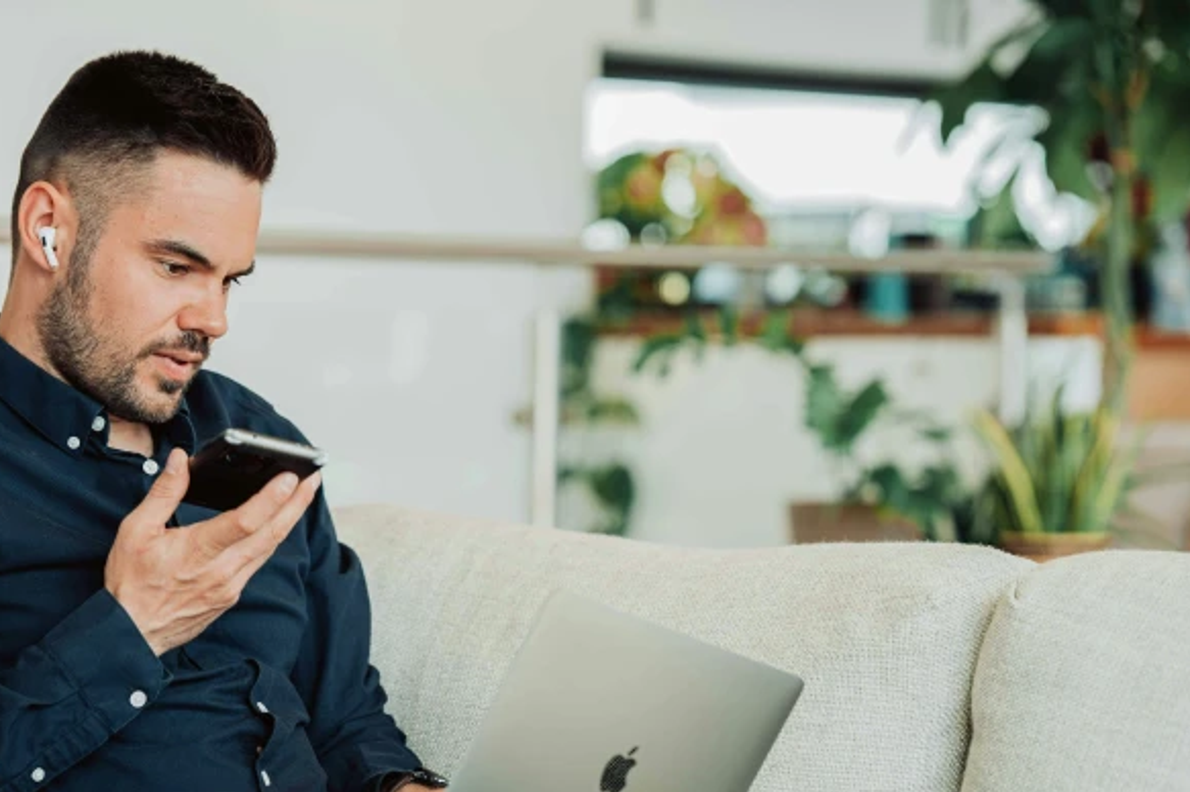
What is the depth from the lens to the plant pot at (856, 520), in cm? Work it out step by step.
Edges: (788, 527), (921, 527)
Real size across the line of sight ≈ 28.8 cm
Size in pixels = 921 - 788 = 133 px
Focal length ≈ 1870 px
Depth = focal length * real size / size in pixels = 1870 * 28.8 / 133 = 404.9 cm
